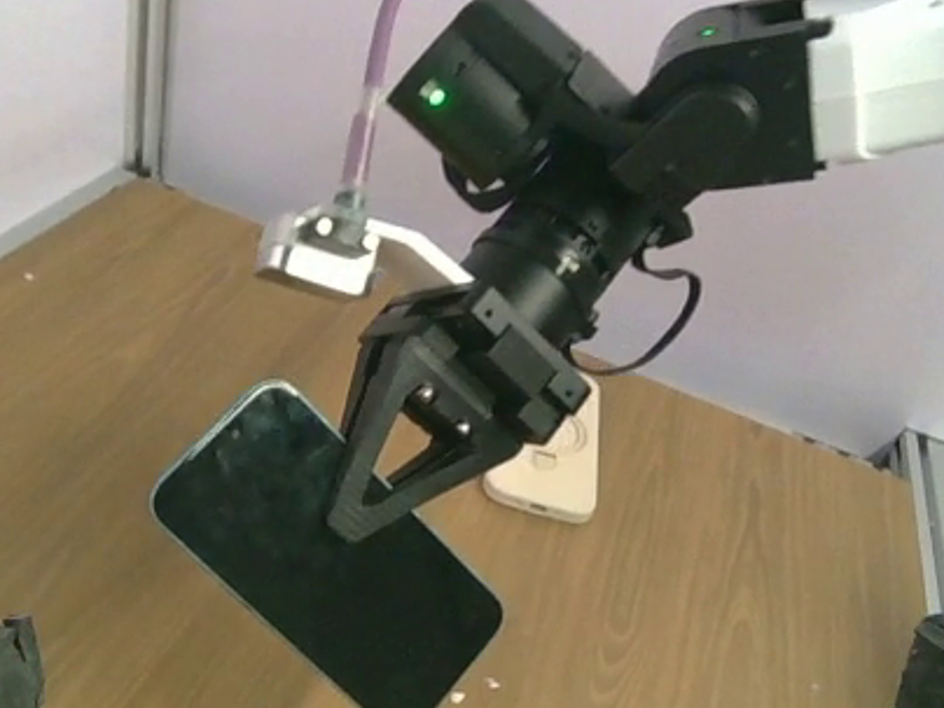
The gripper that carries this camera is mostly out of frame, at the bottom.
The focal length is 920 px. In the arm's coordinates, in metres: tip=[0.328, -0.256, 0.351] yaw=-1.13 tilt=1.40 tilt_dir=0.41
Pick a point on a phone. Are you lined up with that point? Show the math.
Phone: at (389, 613)
Going straight down, the gripper lands: below the picture
Offset right in the picture ≈ 0.018 m
Offset up in the picture ≈ 0.181 m
Picture right, in the arm's axes = (cos(yaw), sin(yaw)) = (cos(-1.13), sin(-1.13)) = (0.427, -0.904)
Picture up, in the arm's axes = (-sin(yaw), cos(yaw)) = (0.904, 0.427)
Move = offset right * picture right + offset up * picture up = 0.018 * (0.427, -0.904) + 0.181 * (0.904, 0.427) = (0.171, 0.061) m
Target = tip + move = (0.328, -0.256) + (0.171, 0.061) = (0.499, -0.195) m
Length of the move = sqrt(0.171^2 + 0.061^2) = 0.182 m
Lined up (within 0.02 m)? 0.182 >= 0.02, so no
